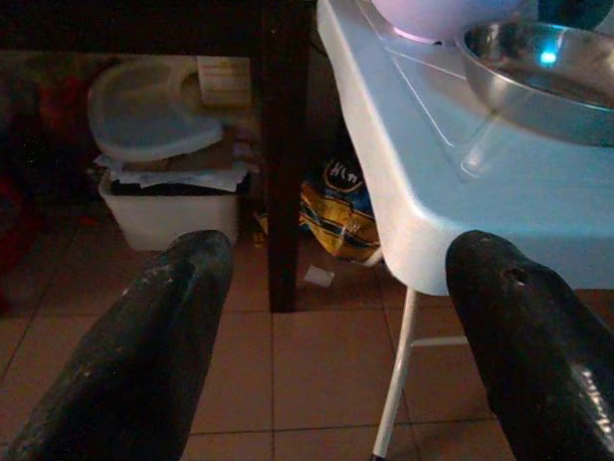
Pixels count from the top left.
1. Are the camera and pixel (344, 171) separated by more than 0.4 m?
yes
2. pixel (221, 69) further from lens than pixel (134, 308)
yes
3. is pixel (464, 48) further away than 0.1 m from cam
yes
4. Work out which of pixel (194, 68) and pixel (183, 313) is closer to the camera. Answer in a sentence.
The nearer to the camera, of pixel (194, 68) and pixel (183, 313), is pixel (183, 313).
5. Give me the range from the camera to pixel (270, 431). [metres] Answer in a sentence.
The range from the camera to pixel (270, 431) is 0.767 m.
